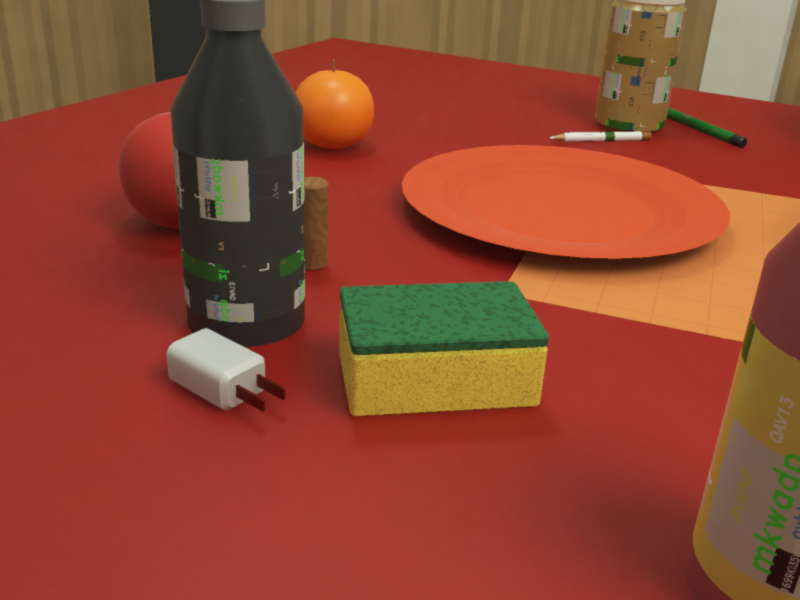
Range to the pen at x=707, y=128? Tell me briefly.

Around 86.1 centimetres.

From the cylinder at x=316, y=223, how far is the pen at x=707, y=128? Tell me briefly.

roughly 51.2 centimetres

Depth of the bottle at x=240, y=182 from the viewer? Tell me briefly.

I'd estimate 40.9 centimetres.

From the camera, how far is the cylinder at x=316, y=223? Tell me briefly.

That's 52.3 centimetres.

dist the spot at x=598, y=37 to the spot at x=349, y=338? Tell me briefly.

Estimated: 347.3 centimetres.

